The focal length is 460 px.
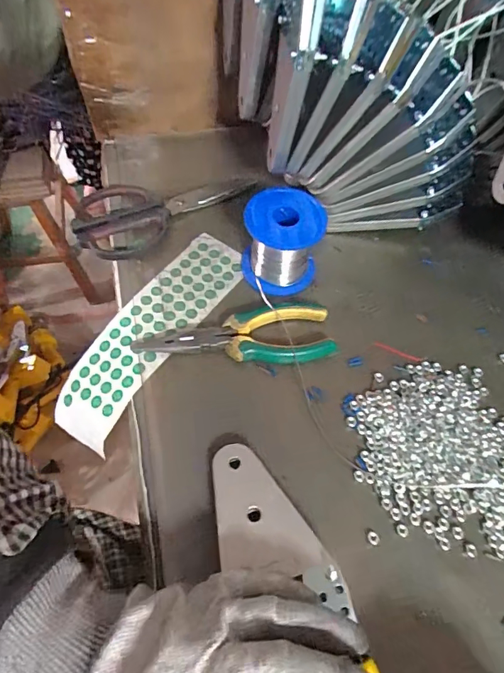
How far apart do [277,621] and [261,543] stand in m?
0.055

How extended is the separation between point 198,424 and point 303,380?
0.087 meters

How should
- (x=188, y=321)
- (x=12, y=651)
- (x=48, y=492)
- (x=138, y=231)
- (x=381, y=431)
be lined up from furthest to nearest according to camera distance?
1. (x=138, y=231)
2. (x=188, y=321)
3. (x=381, y=431)
4. (x=48, y=492)
5. (x=12, y=651)

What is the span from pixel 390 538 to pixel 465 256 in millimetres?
286

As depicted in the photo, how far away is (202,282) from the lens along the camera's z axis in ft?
1.323

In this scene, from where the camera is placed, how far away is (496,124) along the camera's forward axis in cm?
38.5

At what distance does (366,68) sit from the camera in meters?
0.295

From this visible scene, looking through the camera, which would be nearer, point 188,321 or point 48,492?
point 48,492

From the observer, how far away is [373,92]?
311 millimetres

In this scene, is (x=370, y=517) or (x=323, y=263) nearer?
(x=370, y=517)

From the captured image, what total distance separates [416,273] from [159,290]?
9.38 inches

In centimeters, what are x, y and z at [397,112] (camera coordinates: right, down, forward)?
(10.5, -16.1, 33.0)

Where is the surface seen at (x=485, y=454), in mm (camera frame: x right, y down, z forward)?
(168, 85, 330)

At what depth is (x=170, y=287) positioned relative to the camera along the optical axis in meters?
0.396

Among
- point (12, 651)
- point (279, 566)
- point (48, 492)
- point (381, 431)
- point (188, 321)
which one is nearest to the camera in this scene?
point (12, 651)

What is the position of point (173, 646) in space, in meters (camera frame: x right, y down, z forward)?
(-0.036, 0.144, 0.212)

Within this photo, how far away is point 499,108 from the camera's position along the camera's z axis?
36.9 centimetres

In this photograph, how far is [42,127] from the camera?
1.050 meters

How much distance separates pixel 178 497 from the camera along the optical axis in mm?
308

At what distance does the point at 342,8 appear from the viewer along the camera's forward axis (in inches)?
12.21

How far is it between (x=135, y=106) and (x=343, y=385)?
0.366 metres

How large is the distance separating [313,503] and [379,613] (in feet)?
0.240

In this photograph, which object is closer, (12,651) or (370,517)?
(12,651)
